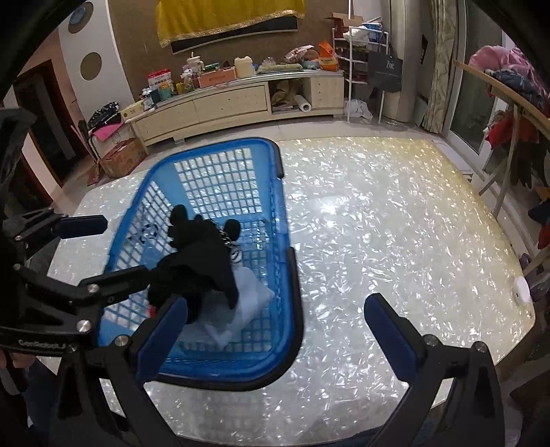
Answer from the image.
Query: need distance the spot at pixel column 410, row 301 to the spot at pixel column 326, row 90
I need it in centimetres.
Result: roughly 163.5 centimetres
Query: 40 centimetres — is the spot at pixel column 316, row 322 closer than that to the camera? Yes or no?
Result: yes
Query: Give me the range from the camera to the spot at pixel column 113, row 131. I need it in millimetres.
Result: roughly 1296 millimetres
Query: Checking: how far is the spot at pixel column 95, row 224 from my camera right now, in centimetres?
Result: roughly 14.2 centimetres
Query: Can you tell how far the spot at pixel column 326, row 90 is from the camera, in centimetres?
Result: roughly 132.3 centimetres
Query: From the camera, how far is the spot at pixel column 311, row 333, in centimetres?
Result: roughly 22.9 centimetres
